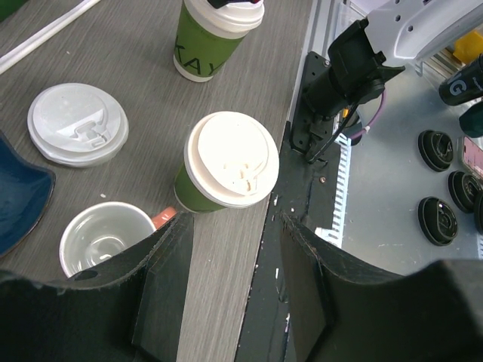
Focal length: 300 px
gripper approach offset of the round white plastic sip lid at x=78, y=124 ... 5.9 inches
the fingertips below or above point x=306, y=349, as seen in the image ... above
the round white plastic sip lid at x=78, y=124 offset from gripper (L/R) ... 6.2 inches left
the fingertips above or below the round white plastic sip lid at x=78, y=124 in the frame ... below
